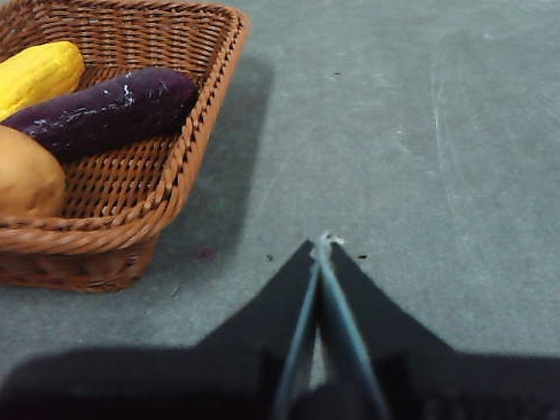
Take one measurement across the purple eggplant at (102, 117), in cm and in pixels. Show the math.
True span ≈ 4.0 cm
Edges: (93, 87), (111, 148)
Span in pixels = sqrt((111 - 93)^2 + (148 - 87)^2) = 64 px
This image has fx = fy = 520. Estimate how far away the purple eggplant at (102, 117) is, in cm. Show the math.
Depth = focal length * true span / span in pixels = 520 * 4.0 / 64 = 32.5 cm
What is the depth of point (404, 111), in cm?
44.0
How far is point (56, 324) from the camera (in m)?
0.244
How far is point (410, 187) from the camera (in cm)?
35.2
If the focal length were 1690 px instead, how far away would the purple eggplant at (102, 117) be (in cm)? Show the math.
Depth = focal length * true span / span in pixels = 1690 * 4.0 / 64 = 105.6 cm
